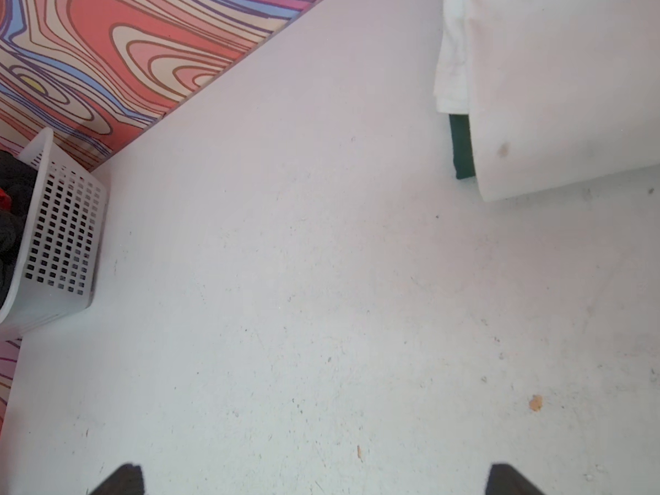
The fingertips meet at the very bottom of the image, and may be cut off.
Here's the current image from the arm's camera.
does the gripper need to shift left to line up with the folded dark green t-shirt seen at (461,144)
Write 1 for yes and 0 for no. 0
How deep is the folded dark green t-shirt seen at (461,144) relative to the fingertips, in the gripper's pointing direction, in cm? 18.9 centimeters
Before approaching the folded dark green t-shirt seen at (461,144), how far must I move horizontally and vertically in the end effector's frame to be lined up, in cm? right 10.1 centimeters, up 4.9 centimeters
